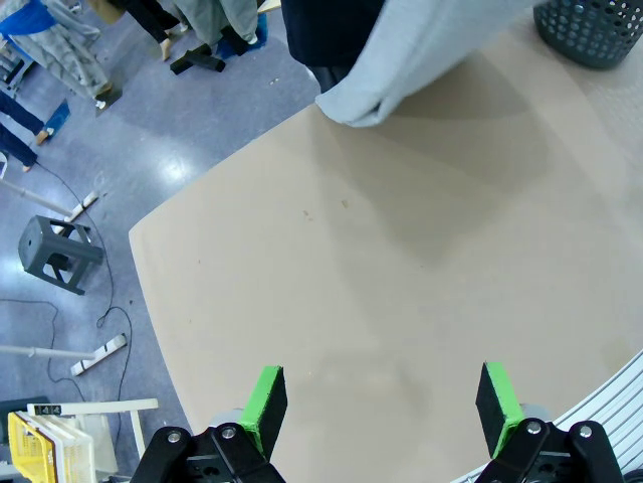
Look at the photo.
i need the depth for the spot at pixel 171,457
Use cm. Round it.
8
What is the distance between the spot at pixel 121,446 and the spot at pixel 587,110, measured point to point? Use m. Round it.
2.16
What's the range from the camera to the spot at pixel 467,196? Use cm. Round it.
46
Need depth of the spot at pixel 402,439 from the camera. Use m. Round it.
0.41
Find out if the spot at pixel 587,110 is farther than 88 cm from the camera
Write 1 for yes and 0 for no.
0
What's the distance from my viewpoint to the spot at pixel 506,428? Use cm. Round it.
9
